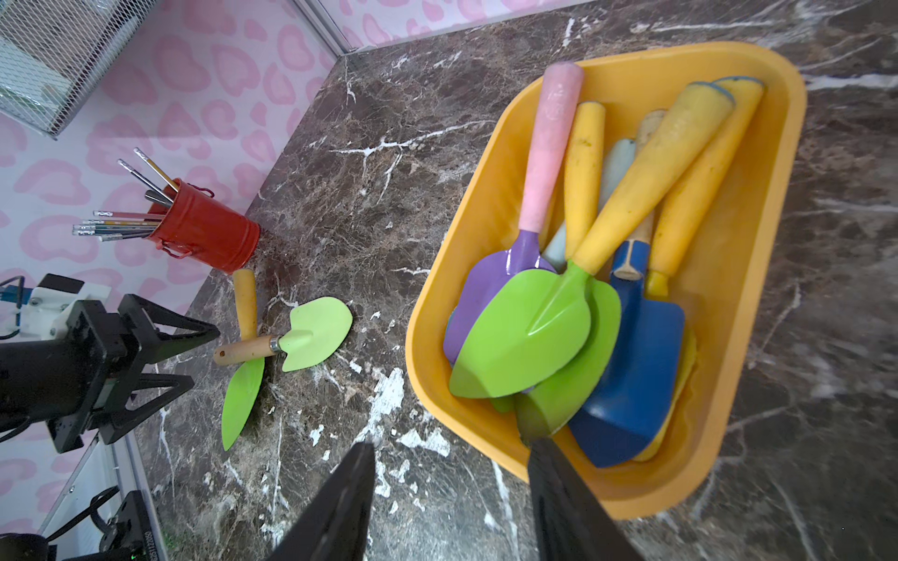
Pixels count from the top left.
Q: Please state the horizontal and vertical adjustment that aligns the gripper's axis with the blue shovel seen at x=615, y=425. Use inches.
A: Move the gripper 3.8 in right and 2.4 in down.
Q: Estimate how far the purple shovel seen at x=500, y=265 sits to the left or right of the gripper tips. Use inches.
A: Should be 1.5 in right.
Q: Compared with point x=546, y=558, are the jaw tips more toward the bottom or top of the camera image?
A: The jaw tips are closer to the top edge than point x=546, y=558.
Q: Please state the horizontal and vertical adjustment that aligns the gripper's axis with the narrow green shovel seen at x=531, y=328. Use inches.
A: You'd move 2.2 in right and 1.1 in down.
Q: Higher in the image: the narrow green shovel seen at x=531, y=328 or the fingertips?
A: The narrow green shovel seen at x=531, y=328 is higher in the image.
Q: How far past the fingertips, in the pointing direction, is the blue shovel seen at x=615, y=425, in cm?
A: About 6.4 cm along the axis.
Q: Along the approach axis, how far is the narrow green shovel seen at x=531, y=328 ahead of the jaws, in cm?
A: It's 10.8 cm.
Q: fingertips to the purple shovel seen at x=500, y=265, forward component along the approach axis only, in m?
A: Roughly 0.152 m ahead of the tips.
